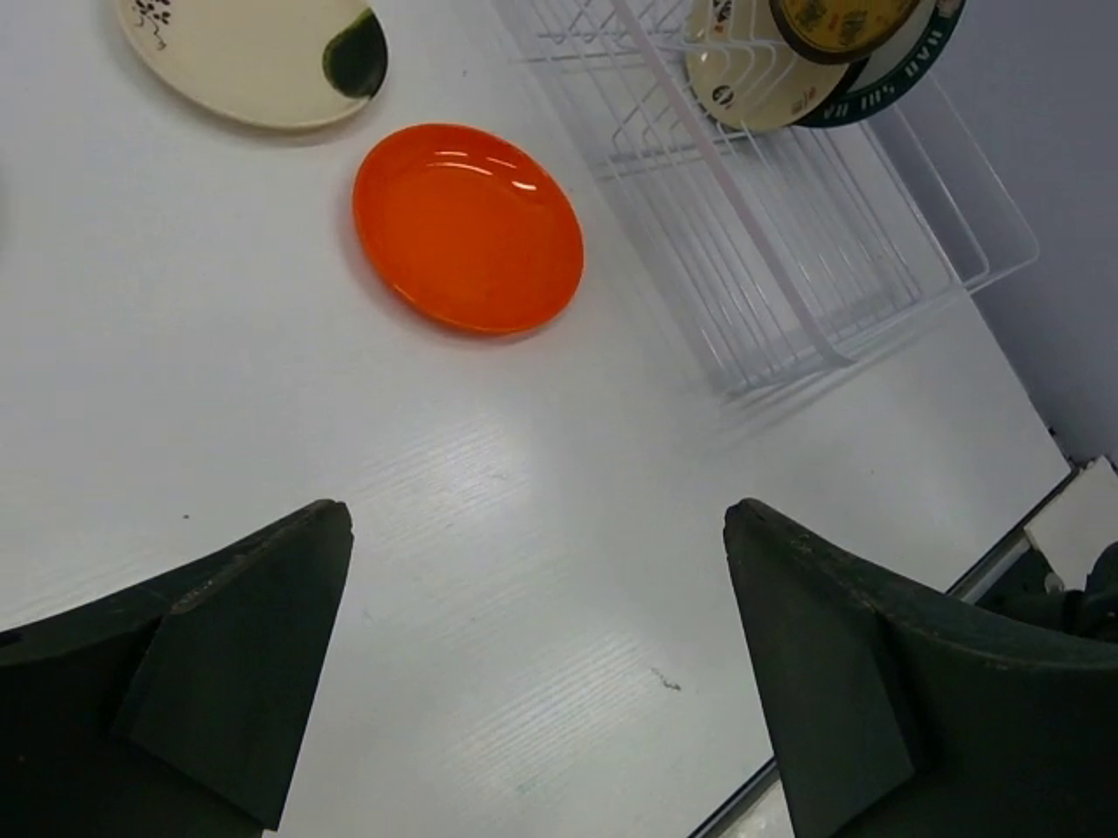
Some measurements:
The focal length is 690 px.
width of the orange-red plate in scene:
15 cm
